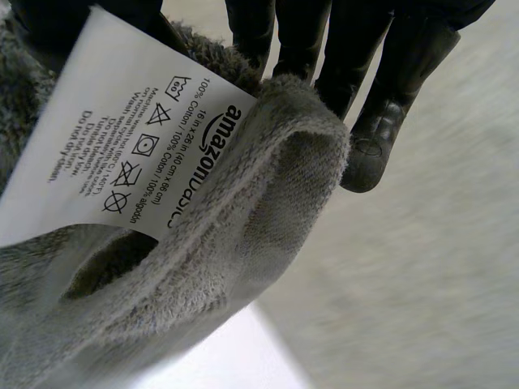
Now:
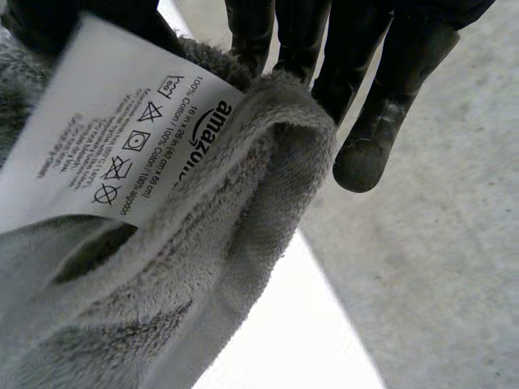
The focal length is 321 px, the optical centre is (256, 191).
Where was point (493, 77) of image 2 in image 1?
[406, 121]
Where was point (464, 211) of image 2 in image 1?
[399, 246]
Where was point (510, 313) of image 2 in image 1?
[452, 339]
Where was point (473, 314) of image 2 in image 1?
[422, 346]
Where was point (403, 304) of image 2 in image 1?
[356, 347]
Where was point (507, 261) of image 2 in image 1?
[442, 289]
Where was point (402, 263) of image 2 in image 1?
[350, 304]
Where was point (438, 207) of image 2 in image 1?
[376, 243]
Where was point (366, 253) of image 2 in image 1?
[313, 298]
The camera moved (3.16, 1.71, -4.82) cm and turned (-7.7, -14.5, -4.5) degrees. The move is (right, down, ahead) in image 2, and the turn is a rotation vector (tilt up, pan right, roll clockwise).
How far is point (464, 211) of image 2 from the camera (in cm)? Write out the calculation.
Same point in image 1: (399, 246)
Lens distortion: small
With the camera's turn undone = (399, 246) rotated by (7.7, 14.5, 4.5) degrees = (503, 224)
Parallax in x = 503 - 464 = 39 px
Pixels from centre = 503 - 256 = 247 px
Depth = (focal length * move right - pixels from centre * move ahead) / parallax = (321 * 3.16 - 247 * (-4.82)) / 39 = (1014.36 - (-1190.54)) / 39 = 2204.9 / 39 = 56.5 cm
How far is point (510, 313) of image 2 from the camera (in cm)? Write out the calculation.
Same point in image 1: (452, 339)
Lens distortion: small
With the camera's turn undone = (452, 339) rotated by (7.7, 14.5, 4.5) degrees = (555, 334)
Parallax in x = 555 - 510 = 45 px
Pixels from centre = 555 - 256 = 299 px
Depth = (focal length * move right - pixels from centre * move ahead) / parallax = (321 * 3.16 - 299 * (-4.82)) / 45 = (1014.36 - (-1441.18)) / 45 = 2455.54 / 45 = 54.6 cm
